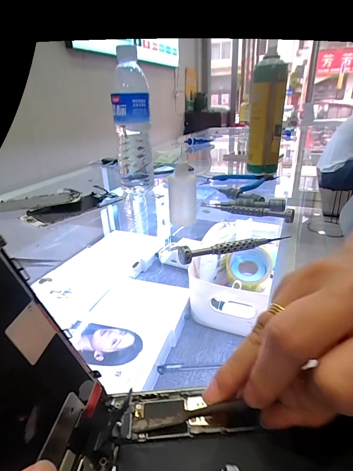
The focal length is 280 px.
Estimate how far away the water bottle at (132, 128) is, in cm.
47.4
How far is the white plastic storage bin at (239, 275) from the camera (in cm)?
63.4
